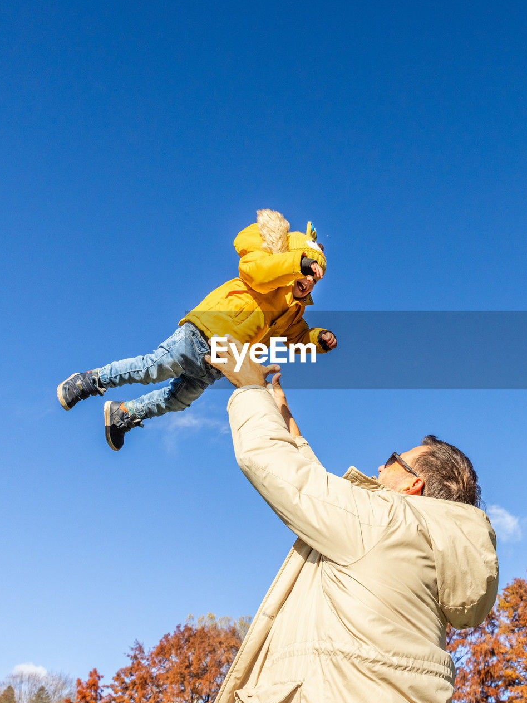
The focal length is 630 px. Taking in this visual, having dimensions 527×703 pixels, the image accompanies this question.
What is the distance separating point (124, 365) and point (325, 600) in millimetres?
3032

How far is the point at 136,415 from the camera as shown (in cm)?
493

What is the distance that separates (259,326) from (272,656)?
267 centimetres

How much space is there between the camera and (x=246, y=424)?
240 centimetres

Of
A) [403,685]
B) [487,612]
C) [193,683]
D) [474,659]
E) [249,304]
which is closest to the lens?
[403,685]

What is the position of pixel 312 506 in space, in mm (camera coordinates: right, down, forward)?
(170, 535, 2169)

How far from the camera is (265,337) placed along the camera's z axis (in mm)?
4781

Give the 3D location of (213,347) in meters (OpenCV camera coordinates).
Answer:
(-0.25, -0.02, 3.19)

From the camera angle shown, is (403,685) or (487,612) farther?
(487,612)

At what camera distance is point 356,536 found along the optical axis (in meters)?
2.14

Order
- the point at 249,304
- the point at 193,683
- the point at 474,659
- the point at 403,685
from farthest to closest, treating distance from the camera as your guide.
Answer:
the point at 193,683, the point at 474,659, the point at 249,304, the point at 403,685

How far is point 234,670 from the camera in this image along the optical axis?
2236mm

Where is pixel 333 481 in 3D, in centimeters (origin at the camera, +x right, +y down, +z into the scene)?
(25, 47, 225)

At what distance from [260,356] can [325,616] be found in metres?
2.66

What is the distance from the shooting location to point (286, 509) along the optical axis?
7.26 feet

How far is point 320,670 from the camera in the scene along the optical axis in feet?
6.67

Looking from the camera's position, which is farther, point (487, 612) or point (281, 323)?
point (281, 323)

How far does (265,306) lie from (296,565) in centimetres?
252

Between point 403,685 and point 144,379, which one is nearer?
point 403,685

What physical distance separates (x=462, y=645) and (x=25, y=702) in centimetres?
1744

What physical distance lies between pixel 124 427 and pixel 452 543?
3.20 m

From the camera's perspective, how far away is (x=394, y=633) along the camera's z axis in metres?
2.06

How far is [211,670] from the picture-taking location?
20.9m
